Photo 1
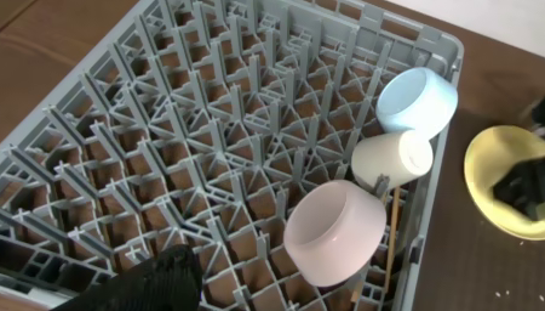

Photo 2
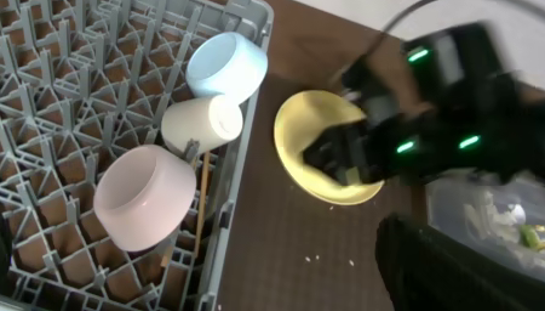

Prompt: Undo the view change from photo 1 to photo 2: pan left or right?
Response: left

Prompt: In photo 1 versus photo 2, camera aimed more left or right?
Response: left

